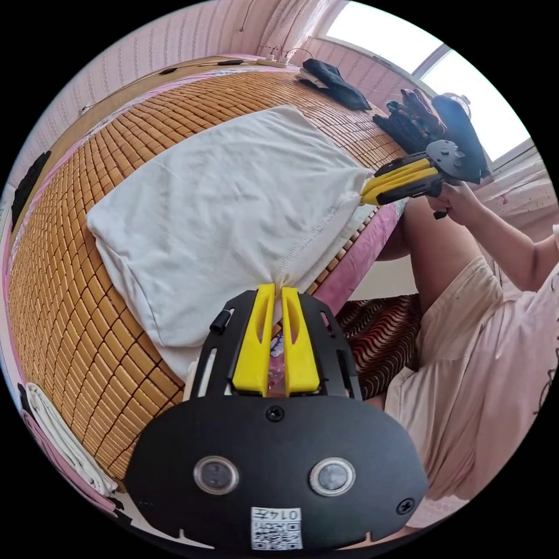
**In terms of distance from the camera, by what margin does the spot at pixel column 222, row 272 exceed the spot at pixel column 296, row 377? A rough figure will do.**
13cm.

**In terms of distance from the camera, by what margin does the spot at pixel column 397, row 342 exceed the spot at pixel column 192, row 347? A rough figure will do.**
12cm.

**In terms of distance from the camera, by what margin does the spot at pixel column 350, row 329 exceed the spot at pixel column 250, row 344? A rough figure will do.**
37cm.

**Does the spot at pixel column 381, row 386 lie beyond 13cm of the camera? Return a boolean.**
True

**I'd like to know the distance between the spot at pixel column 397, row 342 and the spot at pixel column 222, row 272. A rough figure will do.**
36cm.

